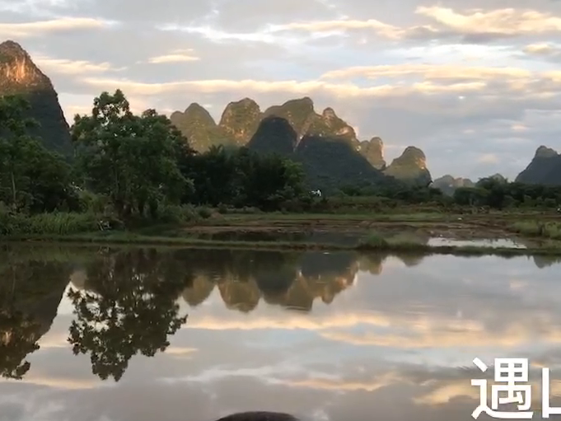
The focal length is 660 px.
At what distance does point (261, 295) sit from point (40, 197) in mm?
15357

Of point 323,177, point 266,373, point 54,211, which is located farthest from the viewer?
point 323,177

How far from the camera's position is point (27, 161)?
22319 millimetres

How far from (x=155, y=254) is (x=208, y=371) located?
10.5 metres

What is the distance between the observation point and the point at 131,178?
75.6ft

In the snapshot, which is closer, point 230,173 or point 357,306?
point 357,306

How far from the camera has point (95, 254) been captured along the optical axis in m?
16.3

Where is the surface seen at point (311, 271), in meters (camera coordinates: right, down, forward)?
(0.65, 1.27, 13.74)

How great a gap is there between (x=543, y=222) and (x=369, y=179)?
166 feet

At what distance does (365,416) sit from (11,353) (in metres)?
3.99

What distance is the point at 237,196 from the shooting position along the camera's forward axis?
38.3m

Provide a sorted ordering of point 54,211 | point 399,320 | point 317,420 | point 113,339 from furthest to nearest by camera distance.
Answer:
point 54,211 → point 399,320 → point 113,339 → point 317,420

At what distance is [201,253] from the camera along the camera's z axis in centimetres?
1687

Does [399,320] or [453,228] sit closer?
[399,320]

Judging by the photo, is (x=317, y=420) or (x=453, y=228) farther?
(x=453, y=228)

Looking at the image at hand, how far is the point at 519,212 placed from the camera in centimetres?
3731

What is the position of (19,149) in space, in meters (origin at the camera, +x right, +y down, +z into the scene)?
(-8.91, -2.08, 21.83)

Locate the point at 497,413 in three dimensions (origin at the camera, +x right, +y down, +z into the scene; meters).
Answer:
(1.70, 1.60, 5.30)

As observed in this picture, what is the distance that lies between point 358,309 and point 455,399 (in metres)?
4.14

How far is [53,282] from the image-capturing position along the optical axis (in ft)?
38.8

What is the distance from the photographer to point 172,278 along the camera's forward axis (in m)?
12.6

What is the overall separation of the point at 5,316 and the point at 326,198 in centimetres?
3192

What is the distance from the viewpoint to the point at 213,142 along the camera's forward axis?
78.7m
